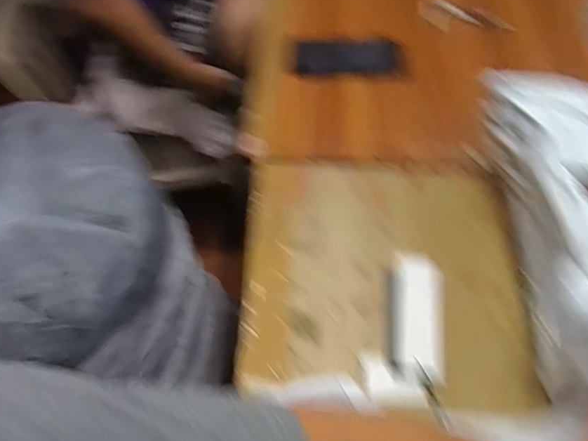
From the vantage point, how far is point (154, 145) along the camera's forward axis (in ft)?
3.468

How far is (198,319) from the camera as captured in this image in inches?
33.61

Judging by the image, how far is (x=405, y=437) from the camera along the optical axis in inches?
11.83

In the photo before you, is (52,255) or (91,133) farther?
(91,133)

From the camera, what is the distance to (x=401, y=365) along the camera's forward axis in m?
0.424

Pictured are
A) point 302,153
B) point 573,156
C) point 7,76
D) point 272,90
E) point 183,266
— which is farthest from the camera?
point 7,76

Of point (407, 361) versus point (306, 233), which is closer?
point (407, 361)

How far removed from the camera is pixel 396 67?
2.275 feet

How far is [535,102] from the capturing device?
1.438ft

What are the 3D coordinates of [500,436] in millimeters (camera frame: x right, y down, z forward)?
(175, 183, 382)

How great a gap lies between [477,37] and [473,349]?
51.8 cm

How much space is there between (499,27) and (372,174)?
0.383 metres

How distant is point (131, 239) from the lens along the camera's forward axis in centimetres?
60.7

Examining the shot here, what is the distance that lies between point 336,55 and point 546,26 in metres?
0.379

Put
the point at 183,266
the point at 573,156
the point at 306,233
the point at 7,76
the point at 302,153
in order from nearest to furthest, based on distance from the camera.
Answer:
the point at 573,156 < the point at 306,233 < the point at 302,153 < the point at 183,266 < the point at 7,76

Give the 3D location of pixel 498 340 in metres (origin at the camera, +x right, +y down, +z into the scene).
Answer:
(0.197, 0.116, 0.437)

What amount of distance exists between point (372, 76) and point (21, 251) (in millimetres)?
537

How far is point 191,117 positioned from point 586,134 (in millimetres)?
800

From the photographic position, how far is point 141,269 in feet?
1.996

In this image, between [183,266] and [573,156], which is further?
[183,266]

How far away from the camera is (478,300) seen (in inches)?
18.20

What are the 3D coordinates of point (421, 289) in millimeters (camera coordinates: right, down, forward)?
(131, 71, 466)

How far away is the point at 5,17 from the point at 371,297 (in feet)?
3.264
